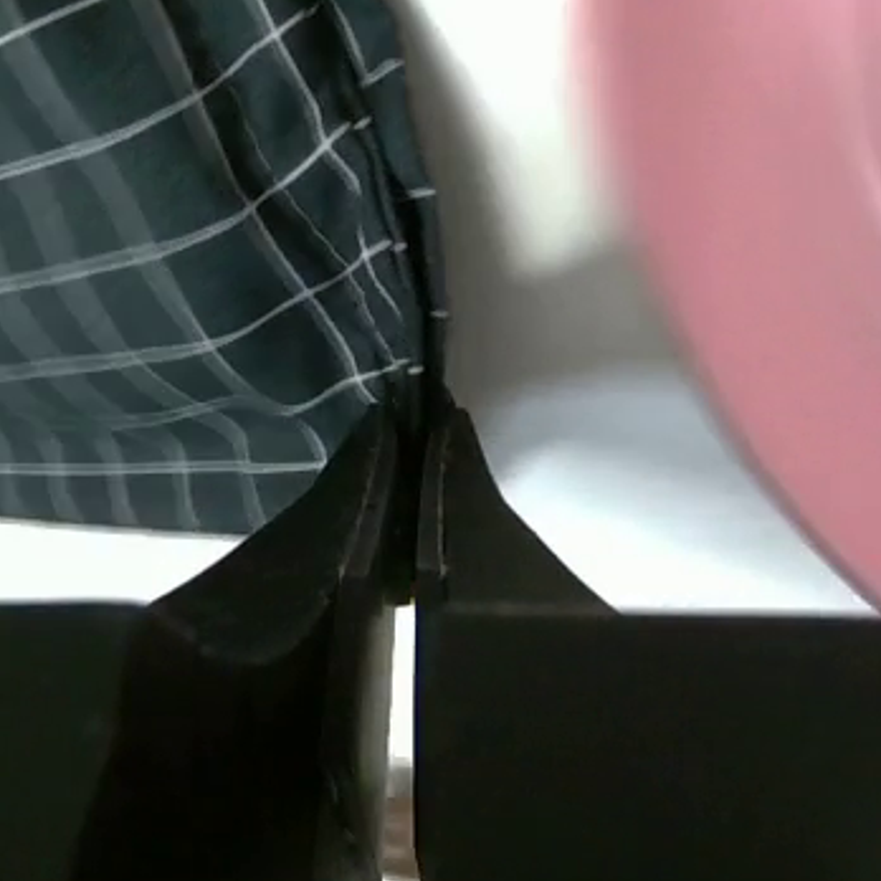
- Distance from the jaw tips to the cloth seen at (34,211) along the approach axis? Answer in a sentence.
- The along-axis distance from the fingertips to the cloth works out to 4.3 cm.
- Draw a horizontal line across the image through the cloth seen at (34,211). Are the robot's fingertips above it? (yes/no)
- No.
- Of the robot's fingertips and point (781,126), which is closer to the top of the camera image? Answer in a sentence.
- Point (781,126) is closer to the top edge than the robot's fingertips.
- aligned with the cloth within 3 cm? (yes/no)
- No
